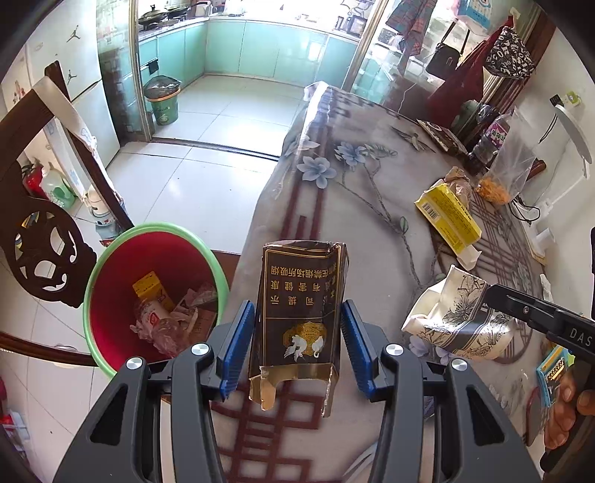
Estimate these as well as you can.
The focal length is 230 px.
Operator: The point at (156, 258): more than 200 millimetres from the lens or not?
Robot: yes
Operator: Give the depth of the point at (195, 129) relative to the camera. No need to be exact. Write numbers in words.
Robot: one thousand three hundred eighty-nine millimetres
Operator: Give me the depth of the point at (359, 263). No need to be exact. Write numbers in words.
Robot: two hundred sixty-two millimetres
Operator: Next, the distance between the point at (359, 263) and the point at (333, 356). No need to be exact. Write numbers in words.
Robot: one hundred seventy-three millimetres
